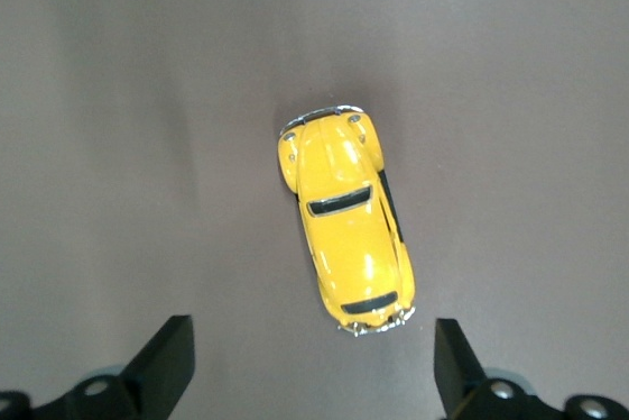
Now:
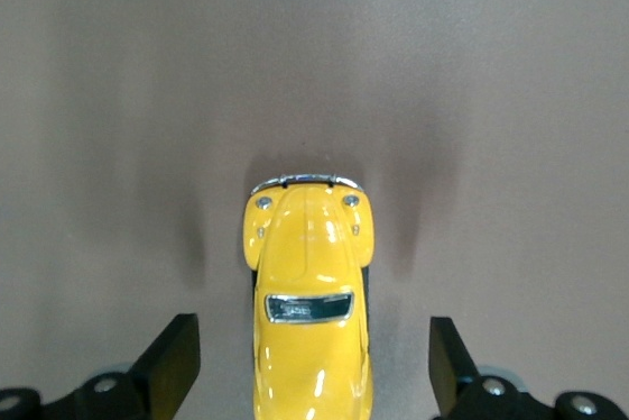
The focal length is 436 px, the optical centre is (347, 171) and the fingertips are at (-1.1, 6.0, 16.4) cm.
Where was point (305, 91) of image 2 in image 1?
[301, 49]
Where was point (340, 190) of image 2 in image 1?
[344, 115]
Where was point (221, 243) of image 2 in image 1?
[266, 181]
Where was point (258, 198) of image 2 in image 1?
[285, 135]
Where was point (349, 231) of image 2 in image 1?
[357, 141]
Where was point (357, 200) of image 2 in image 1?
[358, 117]
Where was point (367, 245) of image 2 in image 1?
[374, 148]
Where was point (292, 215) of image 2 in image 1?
[310, 138]
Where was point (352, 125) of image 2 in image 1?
[342, 65]
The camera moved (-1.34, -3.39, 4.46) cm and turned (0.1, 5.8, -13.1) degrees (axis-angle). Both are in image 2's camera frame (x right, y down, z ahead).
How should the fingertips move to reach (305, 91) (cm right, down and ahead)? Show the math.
In image 1: (301, 49)
Lens distortion: small
Corrected for the turn = (301, 49) rotated by (-0.1, -5.8, 13.1) degrees = (286, 36)
Parallax in y = 36 − 91 = -55 px
Pixels from centre = 36 − 171 = -135 px
Depth = (focal length × move down − pixels from centre × move ahead) ÷ parallax = (436 × (-3.39) − (-135) × 4.46) ÷ (-55) = (-1478.04 − (-602.1)) ÷ (-55) = -875.94 ÷ (-55) = 15.9 cm
Right of the camera = (x − centre x) × depth ÷ focal length = (305 − 347) × 15.9 ÷ 436 = -1.5 cm
Down from the camera = (y − centre y) × depth ÷ focal length = (91 − 171) × 15.9 ÷ 436 = -2.9 cm
From the fingertips = (right, down, depth) − fingertips = (-1.5, -2.9, 15.9) − (-1.1, 6.0, 16.4) = (-0.4, -8.9, -0.5) cm
Between the fingers? no
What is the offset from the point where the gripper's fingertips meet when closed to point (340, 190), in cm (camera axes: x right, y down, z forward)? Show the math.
In image 1: (344, 115)
Lens distortion: small
Corrected for the turn = (344, 115) rotated by (-0.1, -5.8, 13.1) degrees = (313, 111)
Parallax in y = 111 − 190 = -79 px
Pixels from centre = 111 − 171 = -60 px
Depth = (focal length × move down − pixels from centre × move ahead) ÷ parallax = (436 × (-3.39) − (-60) × 4.46) ÷ (-79) = (-1478.04 − (-267.6)) ÷ (-79) = -1210.44 ÷ (-79) = 15.3 cm
Right of the camera = (x − centre x) × depth ÷ focal length = (340 − 347) × 15.3 ÷ 436 = -0.2 cm
Down from the camera = (y − centre y) × depth ÷ focal length = (190 − 171) × 15.3 ÷ 436 = 0.7 cm
From the fingertips = (right, down, depth) − fingertips = (-0.2, 0.7, 15.3) − (-1.1, 6.0, 16.4) = (0.9, -5.3, -1.1) cm
Between the fingers? no
